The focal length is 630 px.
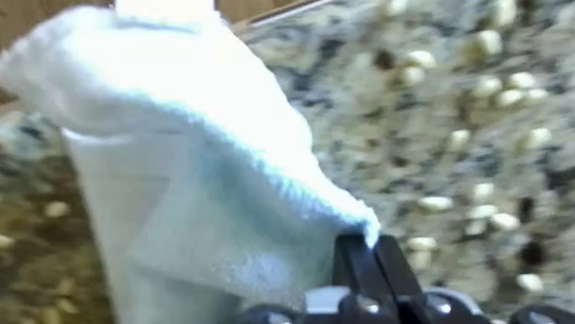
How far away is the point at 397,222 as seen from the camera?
9.75 inches

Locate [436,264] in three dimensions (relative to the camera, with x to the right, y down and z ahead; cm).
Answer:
(5.9, 4.1, 25.4)

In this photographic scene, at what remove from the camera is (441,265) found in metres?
0.26

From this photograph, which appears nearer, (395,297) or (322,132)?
(395,297)

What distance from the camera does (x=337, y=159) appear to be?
0.782ft

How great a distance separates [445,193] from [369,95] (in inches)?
1.96

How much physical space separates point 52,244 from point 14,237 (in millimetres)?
14

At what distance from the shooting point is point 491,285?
0.26 meters

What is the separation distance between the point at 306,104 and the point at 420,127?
44mm

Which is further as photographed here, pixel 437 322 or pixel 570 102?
pixel 570 102

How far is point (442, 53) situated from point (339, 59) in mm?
37

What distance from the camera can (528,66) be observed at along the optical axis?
239mm

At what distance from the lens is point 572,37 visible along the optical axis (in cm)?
23.9

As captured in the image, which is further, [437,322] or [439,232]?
[439,232]

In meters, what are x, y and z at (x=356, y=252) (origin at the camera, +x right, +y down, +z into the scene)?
(0.017, 0.022, 0.154)

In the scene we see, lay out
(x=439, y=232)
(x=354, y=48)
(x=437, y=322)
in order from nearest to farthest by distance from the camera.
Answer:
1. (x=437, y=322)
2. (x=354, y=48)
3. (x=439, y=232)

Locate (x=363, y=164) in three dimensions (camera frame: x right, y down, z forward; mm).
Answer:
(28, 1, 240)

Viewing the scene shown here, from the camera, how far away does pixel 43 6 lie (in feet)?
3.43

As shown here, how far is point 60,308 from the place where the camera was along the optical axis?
0.778 ft

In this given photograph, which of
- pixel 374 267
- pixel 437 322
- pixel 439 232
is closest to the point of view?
pixel 437 322

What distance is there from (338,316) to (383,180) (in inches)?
4.89

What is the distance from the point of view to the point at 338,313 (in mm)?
124

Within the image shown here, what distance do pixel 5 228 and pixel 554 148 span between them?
209mm
